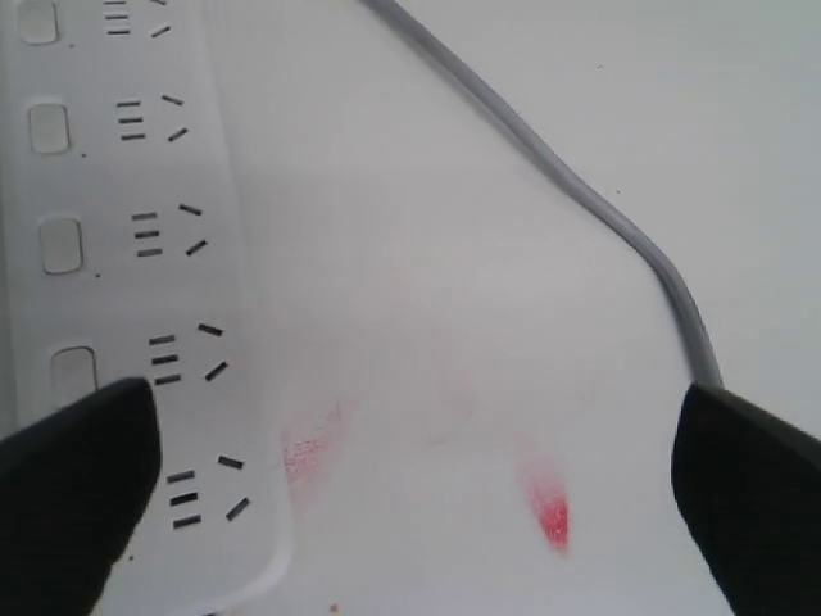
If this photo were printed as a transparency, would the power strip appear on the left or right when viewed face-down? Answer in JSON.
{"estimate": "right"}
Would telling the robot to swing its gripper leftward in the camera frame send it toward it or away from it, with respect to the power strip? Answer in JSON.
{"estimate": "toward it"}
